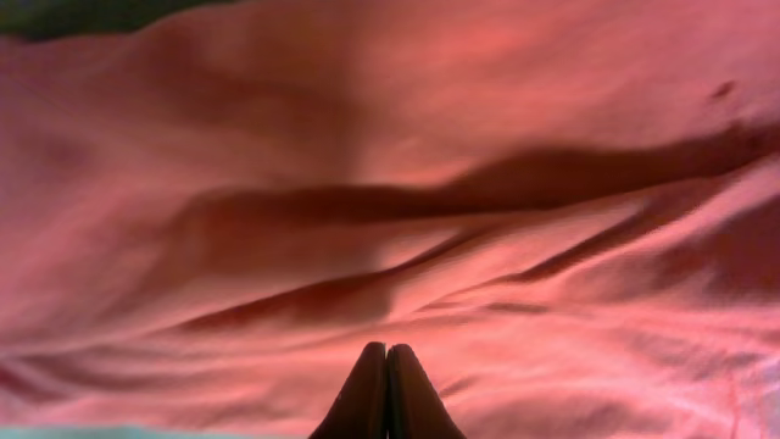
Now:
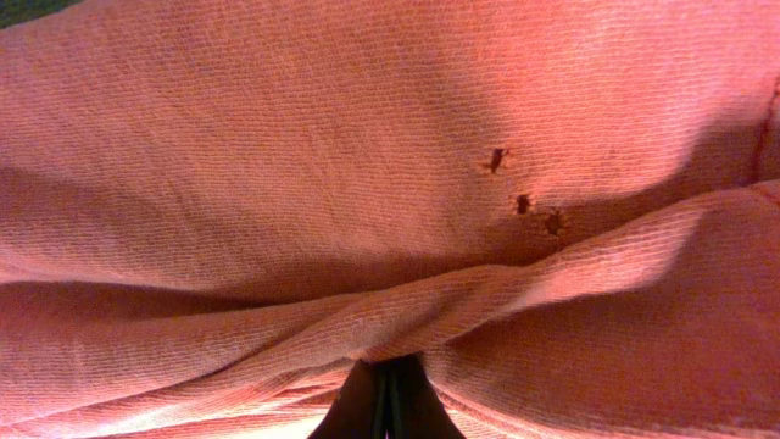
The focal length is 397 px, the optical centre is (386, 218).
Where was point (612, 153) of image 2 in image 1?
out of view
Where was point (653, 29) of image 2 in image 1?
out of view
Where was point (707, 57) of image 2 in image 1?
out of view
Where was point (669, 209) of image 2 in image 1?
out of view
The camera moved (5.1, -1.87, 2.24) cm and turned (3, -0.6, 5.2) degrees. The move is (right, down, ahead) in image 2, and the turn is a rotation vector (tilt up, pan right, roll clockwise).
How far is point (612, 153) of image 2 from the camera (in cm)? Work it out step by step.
In image 1: out of view, so can't triangulate
Depth by eye ≈ 7.1 cm
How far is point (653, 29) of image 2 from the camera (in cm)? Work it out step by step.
In image 1: out of view, so can't triangulate
Depth by eye ≈ 6.3 cm
